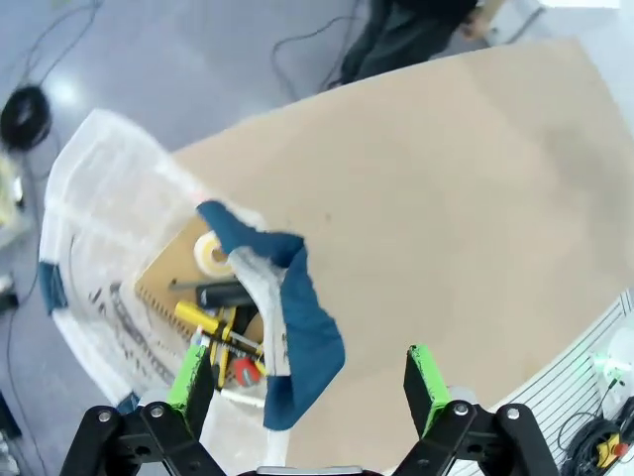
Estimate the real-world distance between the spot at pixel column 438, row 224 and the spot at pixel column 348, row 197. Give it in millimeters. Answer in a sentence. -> The direct distance between the spot at pixel column 438, row 224 and the spot at pixel column 348, row 197 works out to 133 millimeters.
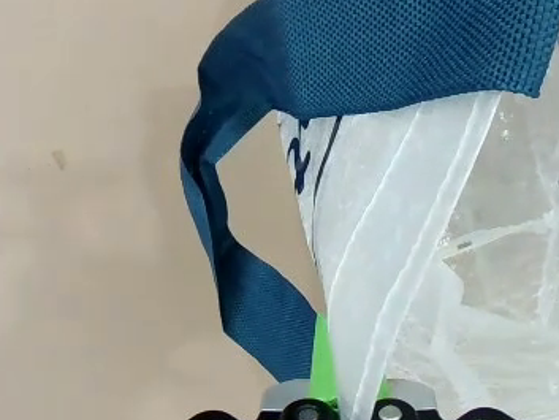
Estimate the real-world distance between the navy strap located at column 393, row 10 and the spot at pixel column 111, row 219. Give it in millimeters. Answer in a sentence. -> The direct distance between the navy strap located at column 393, row 10 and the spot at pixel column 111, row 219 works out to 288 millimeters.
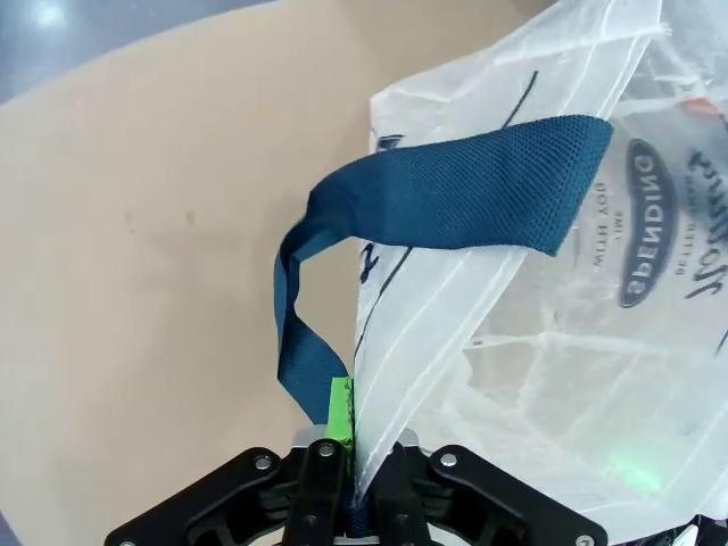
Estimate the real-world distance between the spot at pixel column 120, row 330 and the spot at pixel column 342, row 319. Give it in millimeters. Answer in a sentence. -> The direct distance between the spot at pixel column 120, row 330 and the spot at pixel column 342, row 319 works out to 208 millimeters.
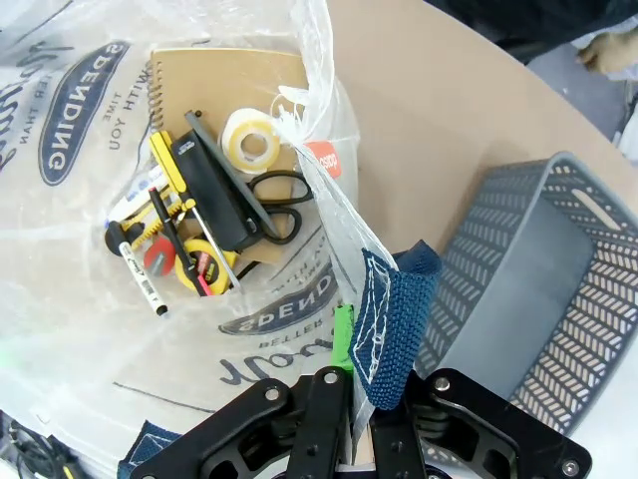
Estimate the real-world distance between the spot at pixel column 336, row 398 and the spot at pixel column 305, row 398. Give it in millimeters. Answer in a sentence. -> The direct distance between the spot at pixel column 336, row 398 and the spot at pixel column 305, row 398 works out to 10 millimeters.
